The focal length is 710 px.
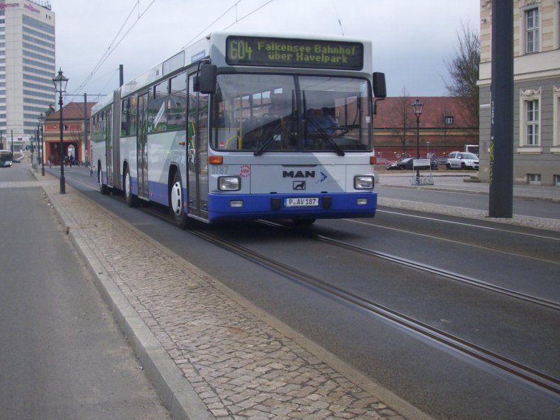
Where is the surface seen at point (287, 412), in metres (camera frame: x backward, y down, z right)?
(-4.04, 1.14, 0.04)

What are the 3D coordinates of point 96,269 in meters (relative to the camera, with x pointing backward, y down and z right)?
(-8.88, 0.74, -2.30)

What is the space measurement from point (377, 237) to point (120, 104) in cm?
1092

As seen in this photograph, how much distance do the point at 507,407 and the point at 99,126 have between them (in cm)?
2267

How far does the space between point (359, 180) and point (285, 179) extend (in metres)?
1.28

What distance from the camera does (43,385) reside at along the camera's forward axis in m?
4.99

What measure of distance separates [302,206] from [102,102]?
15.2 meters

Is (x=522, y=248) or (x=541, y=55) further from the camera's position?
(x=541, y=55)

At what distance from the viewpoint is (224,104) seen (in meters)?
11.2

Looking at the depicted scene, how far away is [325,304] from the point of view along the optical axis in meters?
7.17

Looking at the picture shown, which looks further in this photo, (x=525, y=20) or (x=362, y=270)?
(x=525, y=20)

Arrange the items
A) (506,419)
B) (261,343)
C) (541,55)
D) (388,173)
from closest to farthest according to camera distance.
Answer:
(506,419)
(261,343)
(541,55)
(388,173)

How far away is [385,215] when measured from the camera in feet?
55.1

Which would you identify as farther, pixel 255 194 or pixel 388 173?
pixel 388 173

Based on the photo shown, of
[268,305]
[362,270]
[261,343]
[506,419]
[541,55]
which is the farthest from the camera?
[541,55]

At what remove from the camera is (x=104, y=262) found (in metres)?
9.44

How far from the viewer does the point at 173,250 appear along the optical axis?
36.3ft

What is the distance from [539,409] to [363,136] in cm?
778

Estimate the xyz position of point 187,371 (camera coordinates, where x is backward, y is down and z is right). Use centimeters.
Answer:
(-476, 108, -62)

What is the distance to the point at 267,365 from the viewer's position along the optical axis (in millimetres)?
4903

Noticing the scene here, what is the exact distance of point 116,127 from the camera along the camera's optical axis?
21.1 metres

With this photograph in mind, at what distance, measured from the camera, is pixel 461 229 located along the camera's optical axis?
44.3ft

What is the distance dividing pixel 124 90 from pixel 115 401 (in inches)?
639
